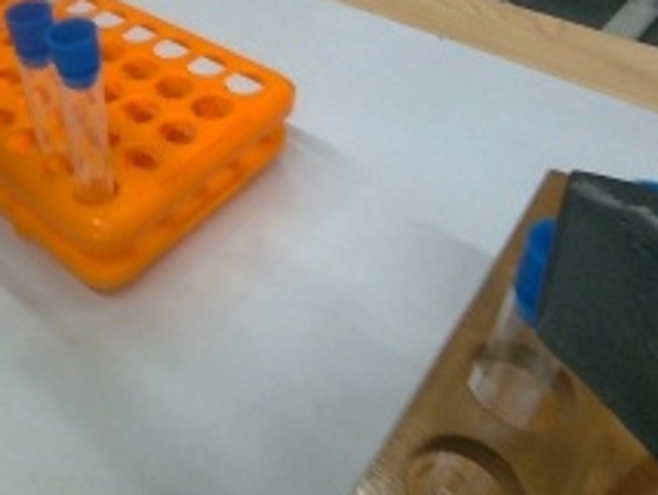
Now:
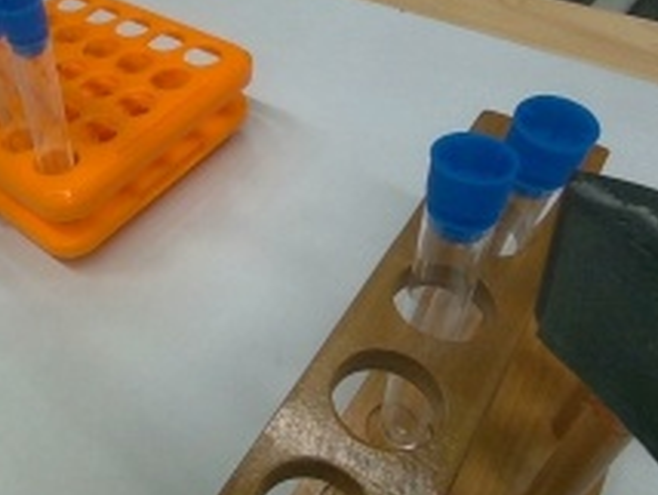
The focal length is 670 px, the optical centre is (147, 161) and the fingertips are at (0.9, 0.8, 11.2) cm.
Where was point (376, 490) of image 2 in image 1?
out of view
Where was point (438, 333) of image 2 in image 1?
[516, 420]
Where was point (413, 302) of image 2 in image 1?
[489, 384]
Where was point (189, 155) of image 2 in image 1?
[227, 184]
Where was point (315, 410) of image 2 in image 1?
out of view
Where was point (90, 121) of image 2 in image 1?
[130, 147]
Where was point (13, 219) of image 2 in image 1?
[47, 246]
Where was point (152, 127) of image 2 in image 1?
[194, 158]
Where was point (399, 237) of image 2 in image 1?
[471, 308]
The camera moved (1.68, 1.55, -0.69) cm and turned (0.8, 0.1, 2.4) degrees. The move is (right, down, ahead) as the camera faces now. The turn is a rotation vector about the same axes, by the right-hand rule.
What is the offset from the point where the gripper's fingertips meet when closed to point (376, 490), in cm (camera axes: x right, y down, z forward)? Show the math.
Same point in image 1: out of view, so can't triangulate
Depth by eye ≈ 12.5 cm
Right of the camera = (x − centre x) × depth ÷ focal length = (376 − 147) × 12.5 ÷ 670 = 4.3 cm
Down from the camera = (y − centre y) × depth ÷ focal length = (490 − 161) × 12.5 ÷ 670 = 6.1 cm
Offset = (right, down, depth) − fingertips = (4.3, 6.1, 12.5) − (0.9, 0.8, 11.2) = (3.4, 5.3, 1.3) cm
Between the fingers? no
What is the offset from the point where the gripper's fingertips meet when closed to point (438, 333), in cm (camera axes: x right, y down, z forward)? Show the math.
Same point in image 1: (516, 420)
Lens distortion: small
With the camera's turn undone = (516, 420) rotated by (-0.8, -0.1, -2.4) degrees = (527, 415)
Disparity in x = 527 − 438 = 89 px
Pixels from centre = 527 − 147 = 380 px
Depth = (focal length × move right − pixels from centre × move ahead) ÷ disparity = (670 × 1.68 − 380 × (-0.69)) ÷ 89 = (1125.6 − (-262.2)) ÷ 89 = 1387.8 ÷ 89 = 15.6 cm
Right of the camera = (x − centre x) × depth ÷ focal length = (438 − 147) × 15.6 ÷ 670 = 6.8 cm
Down from the camera = (y − centre y) × depth ÷ focal length = (333 − 161) × 15.6 ÷ 670 = 4.0 cm
Offset = (right, down, depth) − fingertips = (6.8, 4.0, 15.6) − (0.9, 0.8, 11.2) = (5.9, 3.2, 4.4) cm
Between the fingers? no
